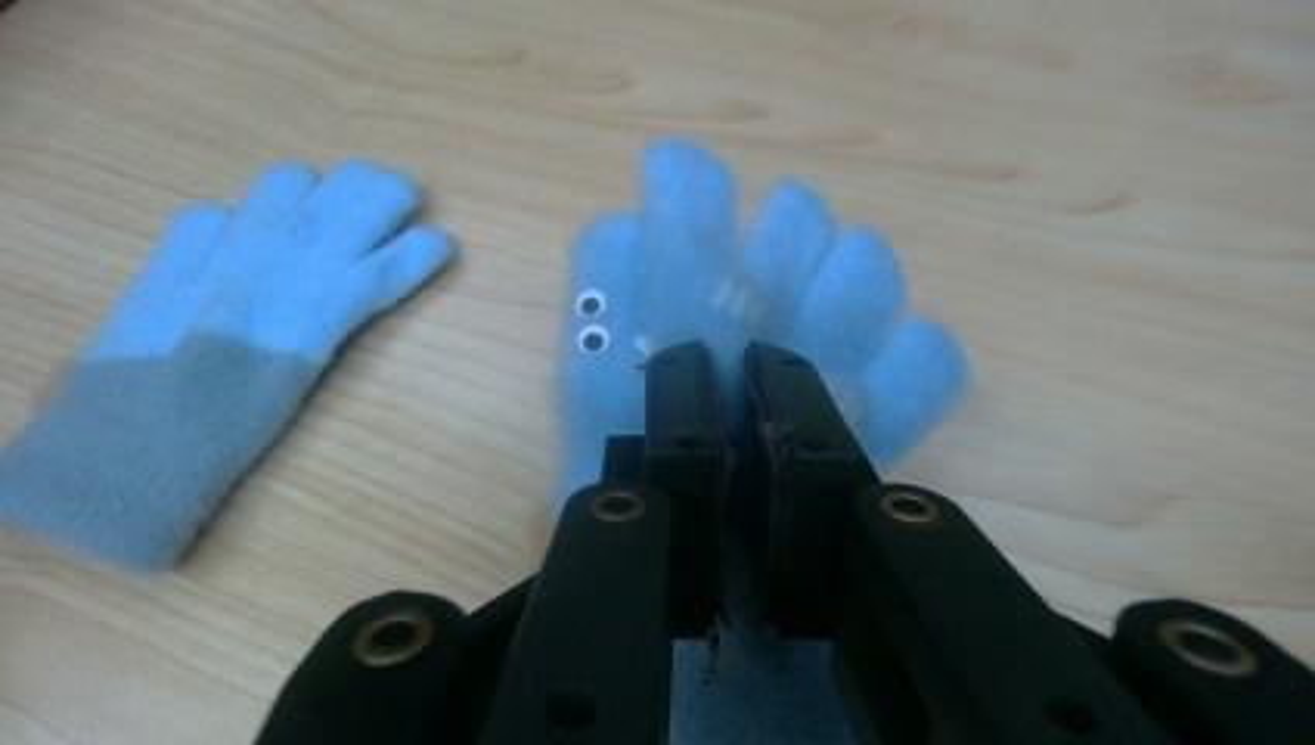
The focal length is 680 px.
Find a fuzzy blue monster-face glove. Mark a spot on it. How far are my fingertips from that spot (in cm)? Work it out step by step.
Where the fingertips would meet: at (709, 411), depth ~ 11.2 cm
Fuzzy blue monster-face glove: at (271, 271), depth ~ 19.0 cm
Ahead = object depth - fingertip depth = 19.0 - 11.2 = 7.8 cm
Right of the fingertips ~ -11.8 cm
Down from the fingertips ~ -3.5 cm
Straight-line distance = sqrt(ahead**2 + right**2 + down**2) = sqrt(7.8**2 + (-11.8)**2 + (-3.5)**2) = 14.6 cm
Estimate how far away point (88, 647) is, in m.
0.159
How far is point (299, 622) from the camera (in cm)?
16.0
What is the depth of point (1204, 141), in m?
0.222
